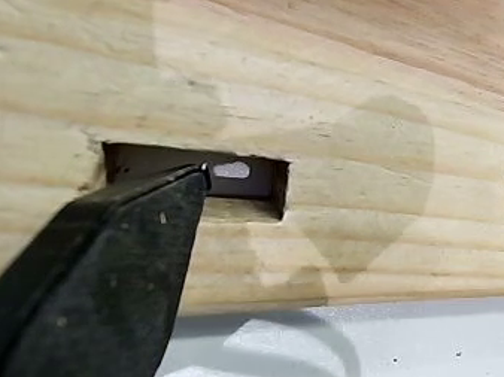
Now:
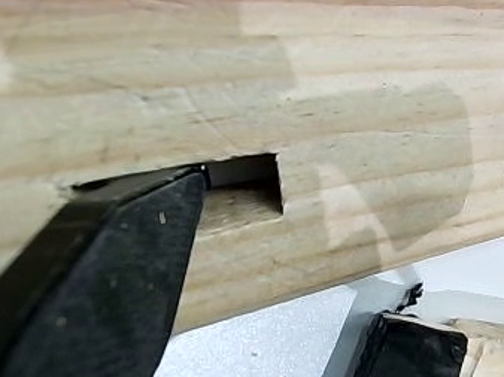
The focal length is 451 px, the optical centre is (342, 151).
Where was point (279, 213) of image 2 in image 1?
moved
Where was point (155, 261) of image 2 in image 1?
on the gripper
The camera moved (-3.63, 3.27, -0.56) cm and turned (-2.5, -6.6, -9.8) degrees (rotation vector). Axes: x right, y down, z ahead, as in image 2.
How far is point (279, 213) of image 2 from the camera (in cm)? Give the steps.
Same point in image 1: it moved, so can't triangulate
Depth by eye ≈ 10.7 cm
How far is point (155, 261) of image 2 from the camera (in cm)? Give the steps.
Same point in image 1: it moves with the camera, so can't triangulate
Depth by eye ≈ 7.8 cm
